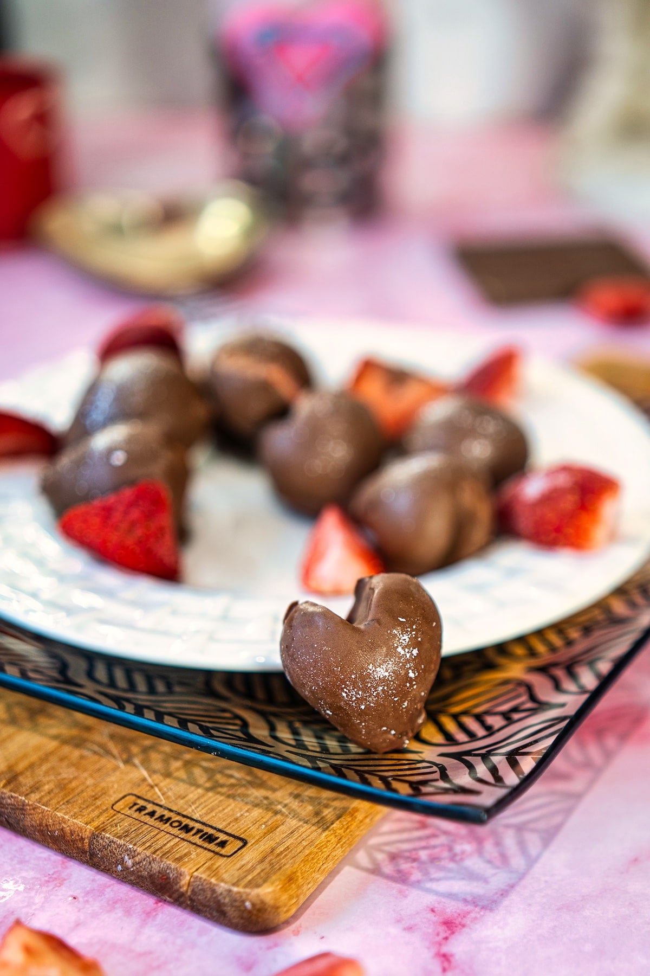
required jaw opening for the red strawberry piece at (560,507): 2.3cm
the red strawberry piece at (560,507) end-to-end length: 3.4cm
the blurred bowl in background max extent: 11.2cm
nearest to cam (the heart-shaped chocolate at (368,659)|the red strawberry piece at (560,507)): The heart-shaped chocolate
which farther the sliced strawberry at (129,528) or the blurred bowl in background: The blurred bowl in background
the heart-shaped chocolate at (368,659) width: 4.1cm
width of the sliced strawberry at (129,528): 2.4cm
